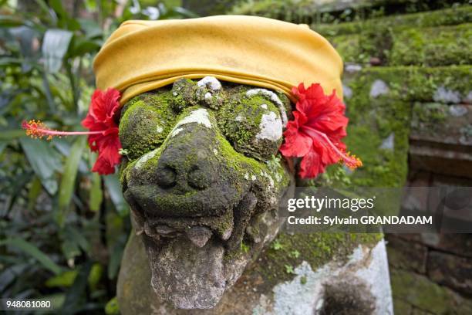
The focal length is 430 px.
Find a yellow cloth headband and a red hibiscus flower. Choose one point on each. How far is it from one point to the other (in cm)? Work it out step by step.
Yellow cloth headband: at (216, 55), depth ≈ 49.3 cm
Red hibiscus flower: at (96, 128), depth ≈ 55.7 cm
Offset across the image ≈ 17.9 cm
Depth offset = 55.7 - 49.3 = 6.4 cm
Total distance = sqrt(offset across the image^2 + depth offset^2) = sqrt(17.9^2 + 6.4^2) = 19.0 cm
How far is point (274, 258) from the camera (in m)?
0.56
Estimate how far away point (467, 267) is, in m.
0.75
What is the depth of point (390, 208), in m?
0.73
